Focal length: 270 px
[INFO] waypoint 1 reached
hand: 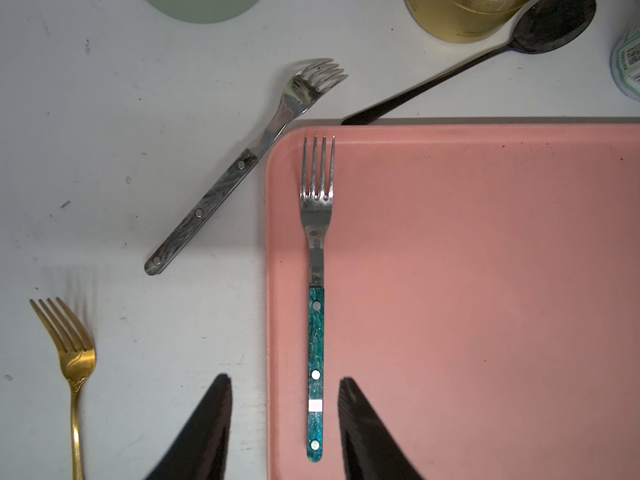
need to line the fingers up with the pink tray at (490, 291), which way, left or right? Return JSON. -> {"answer": "right"}
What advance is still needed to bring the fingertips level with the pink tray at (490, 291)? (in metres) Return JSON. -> {"answer_m": 0.104}
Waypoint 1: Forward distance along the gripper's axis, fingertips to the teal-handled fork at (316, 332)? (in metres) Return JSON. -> {"answer_m": 0.082}
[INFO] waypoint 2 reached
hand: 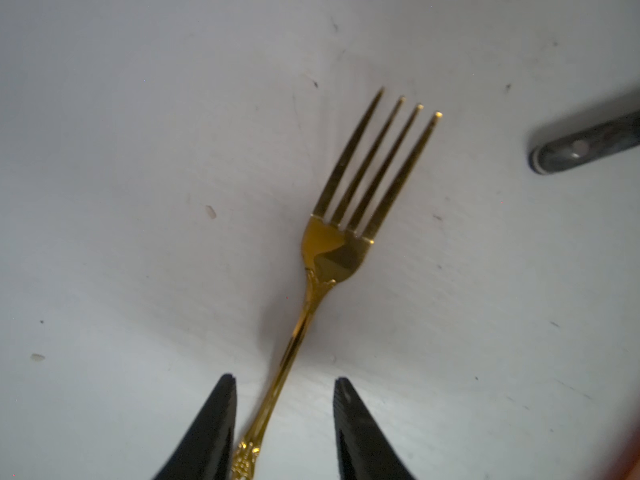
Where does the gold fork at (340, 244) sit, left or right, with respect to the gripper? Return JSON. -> {"answer": "right"}
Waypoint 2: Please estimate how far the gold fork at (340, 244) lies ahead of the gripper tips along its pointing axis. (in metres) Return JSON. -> {"answer_m": 0.034}
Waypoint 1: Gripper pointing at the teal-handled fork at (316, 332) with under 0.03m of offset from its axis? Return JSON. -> {"answer": false}
